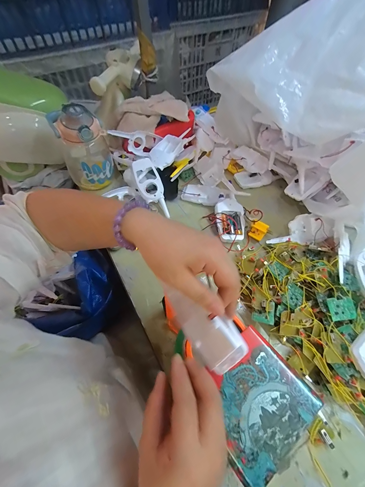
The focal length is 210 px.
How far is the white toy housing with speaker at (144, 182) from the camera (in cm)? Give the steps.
Edges: (150, 160), (165, 216)
Actual size ≈ 13.9 cm
Size in the image = √((165 − 150)² + (216 − 160)²) = 58 px
Distance = focal length × actual size / size in the image = 210 × 13.9 / 58 = 50.3 cm
